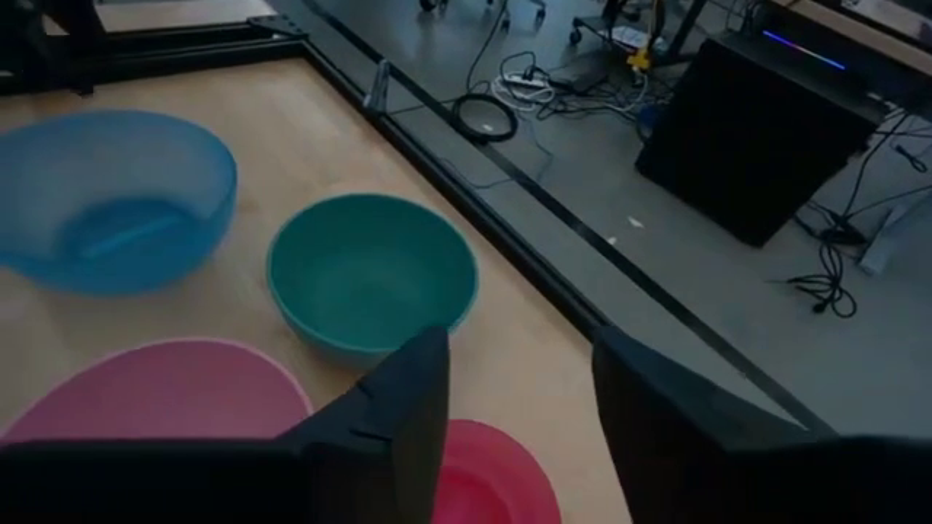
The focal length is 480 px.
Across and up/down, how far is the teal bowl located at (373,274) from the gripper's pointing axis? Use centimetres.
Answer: left: 9.5 cm and down: 9.6 cm
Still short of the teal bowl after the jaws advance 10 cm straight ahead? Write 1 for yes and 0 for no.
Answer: 1
